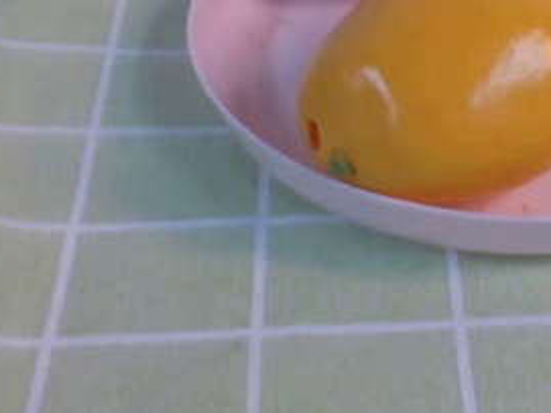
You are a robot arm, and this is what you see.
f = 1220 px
dist the surface at <57, 127> to the surface at <326, 133> ... 0.099 m
estimated depth of the surface at <57, 127> ... 0.363 m
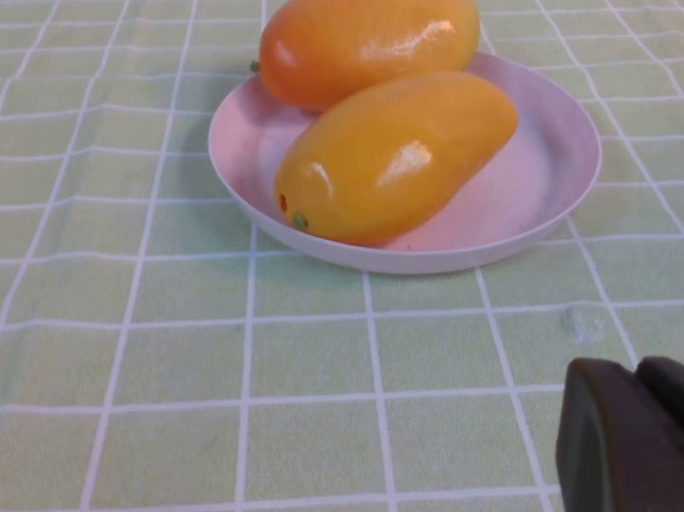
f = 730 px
dist the surface at <389, 504> to the pink plate at <543, 189> ... 0.182 m
estimated depth of the pink plate at <543, 189> ... 0.351 m
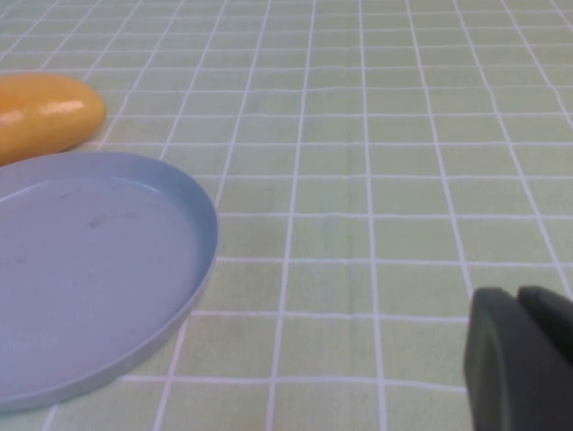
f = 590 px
dist the grey-blue plate at <76, 269> to the orange fruit at <32, 118> ... 0.127 m
estimated depth of the orange fruit at <32, 118> ... 0.408 m
